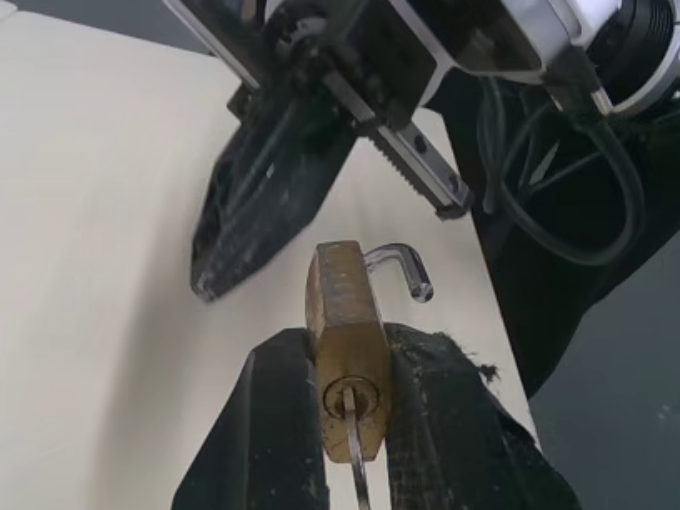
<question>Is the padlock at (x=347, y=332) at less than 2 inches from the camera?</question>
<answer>No</answer>
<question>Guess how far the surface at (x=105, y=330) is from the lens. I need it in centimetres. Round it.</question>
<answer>Roughly 29 centimetres.</answer>
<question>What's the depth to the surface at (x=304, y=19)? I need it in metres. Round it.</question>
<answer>0.21 metres from the camera.</answer>
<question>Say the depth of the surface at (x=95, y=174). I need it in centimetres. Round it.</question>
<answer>Estimated at 39 centimetres.</answer>
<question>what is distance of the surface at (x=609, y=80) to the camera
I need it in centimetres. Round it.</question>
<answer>It's 31 centimetres away.</answer>
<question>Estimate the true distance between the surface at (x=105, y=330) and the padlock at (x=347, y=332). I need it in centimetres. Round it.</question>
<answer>I'd say 22 centimetres.</answer>
